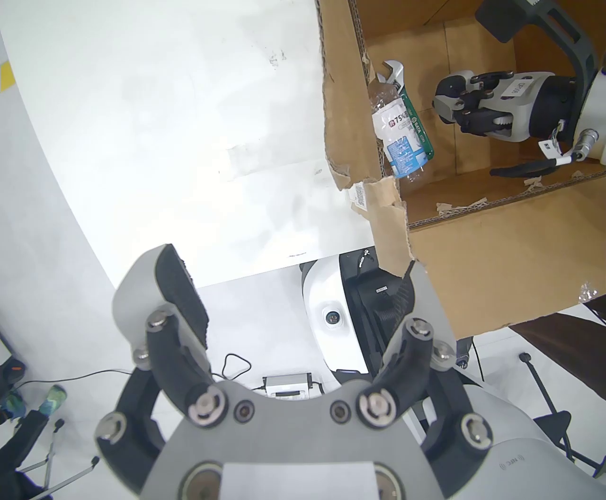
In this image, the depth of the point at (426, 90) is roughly 32.1 centimeters.
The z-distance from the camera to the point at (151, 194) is 37.1 centimeters.
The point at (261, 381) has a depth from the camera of 132.7 centimeters.
